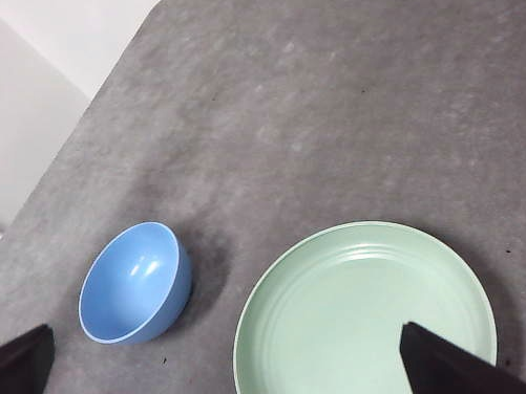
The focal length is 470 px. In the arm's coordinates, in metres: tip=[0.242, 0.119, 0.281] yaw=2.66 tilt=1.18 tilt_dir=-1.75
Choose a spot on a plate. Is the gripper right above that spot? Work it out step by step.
Plate: pixel (365, 346)
Where the gripper would land: below the picture
Offset right in the picture ≈ -0.041 m
Offset up in the picture ≈ 0.112 m
Picture right, in the arm's axes = (cos(yaw), sin(yaw)) = (cos(2.66), sin(2.66)) = (-0.886, 0.463)
Picture up, in the arm's axes = (-sin(yaw), cos(yaw)) = (-0.463, -0.886)
Move = offset right · picture right + offset up · picture up = -0.041 · (-0.886, 0.463) + 0.112 · (-0.463, -0.886) = (-0.016, -0.118) m
Goal = tip + move = (0.242, 0.119) + (-0.016, -0.118) = (0.226, 0.001) m
Length of the move = √((-0.016)² + (-0.118)²) = 0.119 m
Lined up (within 0.02 m)? 0.119 ≥ 0.02, so no
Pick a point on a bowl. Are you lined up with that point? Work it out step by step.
Bowl: pixel (135, 281)
Where the gripper would land: below the picture
Offset right in the picture ≈ -0.279 m
Offset up in the picture ≈ 0.245 m
Picture right, in the arm's axes = (cos(yaw), sin(yaw)) = (cos(2.66), sin(2.66)) = (-0.886, 0.463)
Picture up, in the arm's axes = (-sin(yaw), cos(yaw)) = (-0.463, -0.886)
Move = offset right · picture right + offset up · picture up = -0.279 · (-0.886, 0.463) + 0.245 · (-0.463, -0.886) = (0.134, -0.346) m
Goal = tip + move = (0.242, 0.119) + (0.134, -0.346) = (0.376, -0.227) m
Length of the move = √(0.134² + (-0.346)²) = 0.371 m
Lined up (within 0.02 m)? 0.371 ≥ 0.02, so no
